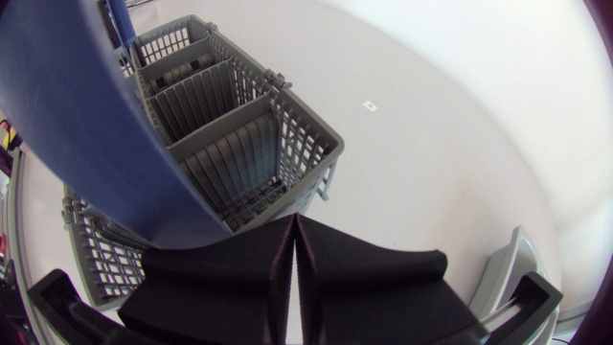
The spot at (396, 124) appears at a camera distance of 27.8 centimetres.
The depth of the spot at (365, 9) is 43.8 centimetres.
The vector from the spot at (149, 34) to the spot at (347, 153) has a length of 26.2 centimetres.
The front-to-back separation from the spot at (420, 239) back to the spot at (429, 169) is 4.7 centimetres.
From the spot at (346, 164) to the spot at (365, 9) it is 45.7 centimetres.
As the crow flies, the spot at (420, 239) to the spot at (429, 169) is 9.6 centimetres.
The camera sees the spot at (347, 153) at a depth of 24.5 centimetres.
Measured from the camera, the spot at (149, 34) is 16.3 centimetres away.
